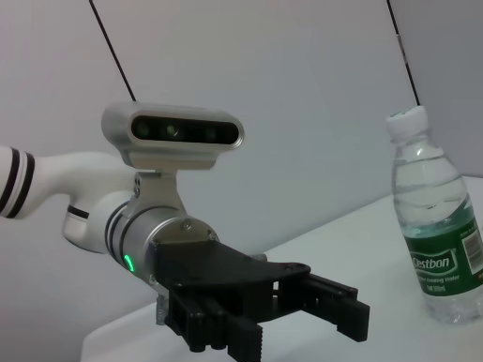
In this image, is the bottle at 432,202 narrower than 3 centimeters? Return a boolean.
False
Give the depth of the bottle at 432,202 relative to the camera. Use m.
Close to 0.445 meters.
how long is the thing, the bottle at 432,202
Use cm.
It's 17.7 centimeters long.
